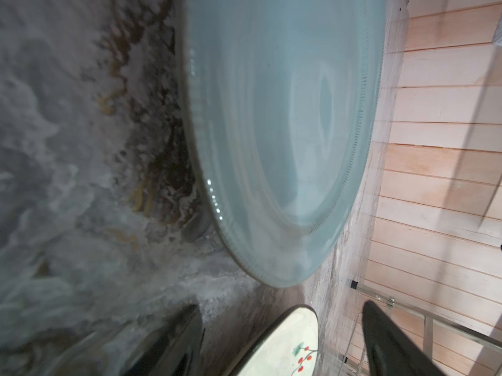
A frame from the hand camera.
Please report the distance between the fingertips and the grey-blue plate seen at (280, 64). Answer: 101 mm.
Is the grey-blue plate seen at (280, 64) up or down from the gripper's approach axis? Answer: Up.
